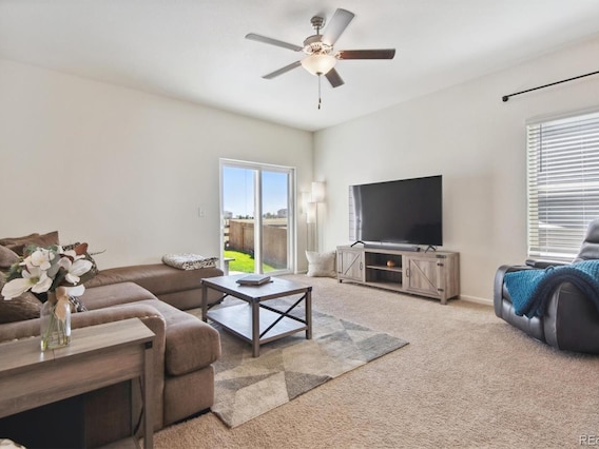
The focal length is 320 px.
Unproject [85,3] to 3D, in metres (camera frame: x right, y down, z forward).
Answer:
(-1.60, -1.66, 2.44)

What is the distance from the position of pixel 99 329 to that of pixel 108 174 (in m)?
3.13

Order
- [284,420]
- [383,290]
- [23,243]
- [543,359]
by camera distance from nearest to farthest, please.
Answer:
[284,420] → [543,359] → [23,243] → [383,290]

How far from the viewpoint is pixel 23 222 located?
343cm

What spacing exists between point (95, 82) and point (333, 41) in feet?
9.94

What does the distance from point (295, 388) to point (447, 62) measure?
11.5 ft

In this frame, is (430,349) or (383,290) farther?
(383,290)

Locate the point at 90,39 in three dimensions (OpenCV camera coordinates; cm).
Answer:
(-188, -167, 293)

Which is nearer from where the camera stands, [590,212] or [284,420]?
[284,420]

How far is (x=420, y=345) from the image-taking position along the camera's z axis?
254cm

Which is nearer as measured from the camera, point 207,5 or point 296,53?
point 207,5

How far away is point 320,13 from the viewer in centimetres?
250

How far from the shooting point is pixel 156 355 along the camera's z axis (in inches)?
61.3

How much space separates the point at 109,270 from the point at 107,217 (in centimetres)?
67

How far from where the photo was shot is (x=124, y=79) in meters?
3.79

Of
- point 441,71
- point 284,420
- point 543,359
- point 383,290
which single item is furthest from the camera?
point 383,290

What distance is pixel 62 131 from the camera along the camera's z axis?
12.0 feet

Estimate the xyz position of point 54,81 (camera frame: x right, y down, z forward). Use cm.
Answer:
(-270, -157, 358)

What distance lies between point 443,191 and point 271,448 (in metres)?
3.67

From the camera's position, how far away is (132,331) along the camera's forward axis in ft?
4.40

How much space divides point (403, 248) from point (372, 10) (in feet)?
9.50

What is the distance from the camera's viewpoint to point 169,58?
10.7 feet

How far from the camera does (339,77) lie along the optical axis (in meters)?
2.91
